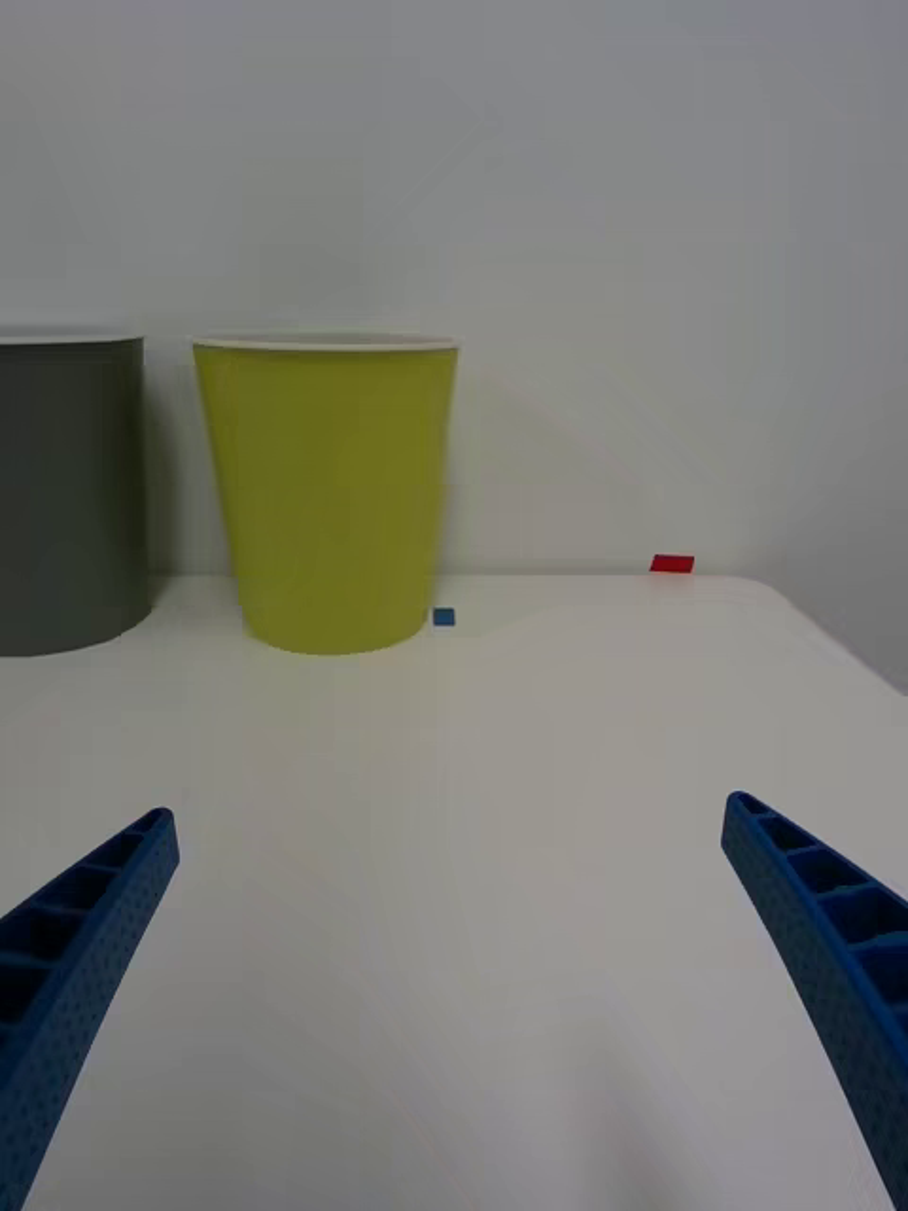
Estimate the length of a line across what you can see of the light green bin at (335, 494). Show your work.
True size ≈ 17.5 cm
Opposite edges: (218, 494), (445, 494)
Size in pixels = 445 - 218 = 227 px
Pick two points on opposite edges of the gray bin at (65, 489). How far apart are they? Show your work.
True size ≈ 23.2 cm
Opposite edges: (76, 335), (76, 648)
Size in pixels = 648 - 335 = 313 px
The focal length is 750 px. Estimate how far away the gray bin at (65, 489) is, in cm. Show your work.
Depth = focal length · true size / size in pixels = 750 · 23.2 / 313 = 55.6 cm
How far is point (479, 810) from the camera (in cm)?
40.9
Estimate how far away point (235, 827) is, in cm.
39.0
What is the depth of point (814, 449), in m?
0.727
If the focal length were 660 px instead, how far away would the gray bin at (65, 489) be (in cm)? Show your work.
Depth = focal length · true size / size in pixels = 660 · 23.2 / 313 = 48.9 cm
